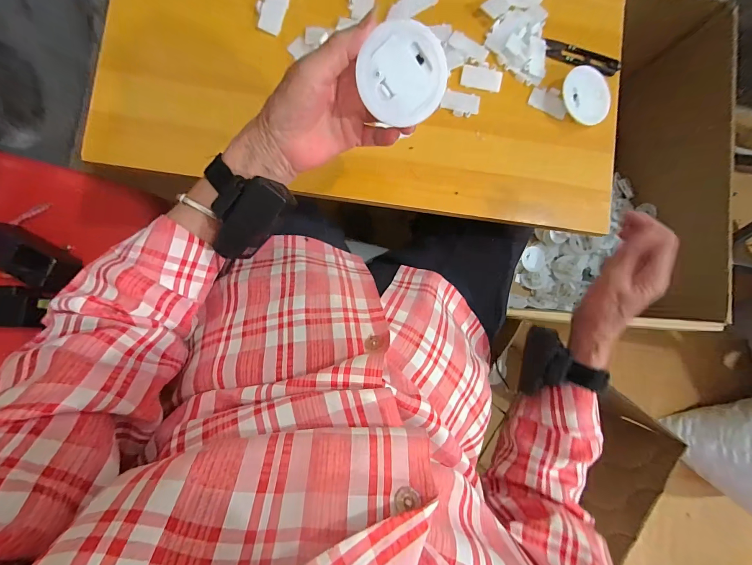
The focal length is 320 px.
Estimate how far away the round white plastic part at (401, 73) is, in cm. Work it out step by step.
Edges: (401, 19), (401, 127)
Actual size ≈ 8.0 cm
Size in the image = 127 − 19 = 108 px
Distance = focal length × actual size / size in the image = 320 × 8.0 / 108 = 23.7 cm
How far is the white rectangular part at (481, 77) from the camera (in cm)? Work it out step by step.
Edges: (460, 74), (502, 81)
Actual size ≈ 4.9 cm
Size in the image = √((502 − 460)² + (81 − 74)²) = 43 px
Distance = focal length × actual size / size in the image = 320 × 4.9 / 43 = 36.5 cm
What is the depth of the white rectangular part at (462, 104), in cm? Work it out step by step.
Edges: (441, 100), (479, 107)
Actual size ≈ 4.5 cm
Size in the image = √((479 − 441)² + (107 − 100)²) = 39 px
Distance = focal length × actual size / size in the image = 320 × 4.5 / 39 = 36.9 cm
